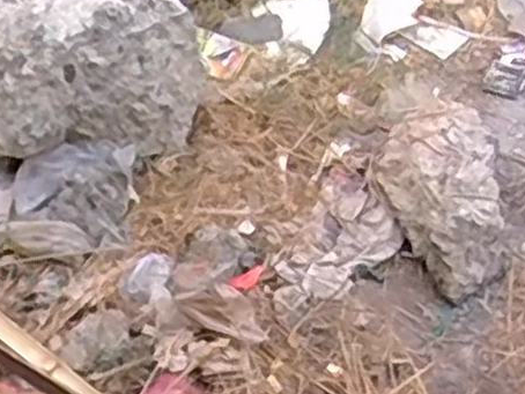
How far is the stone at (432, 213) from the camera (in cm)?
115.2
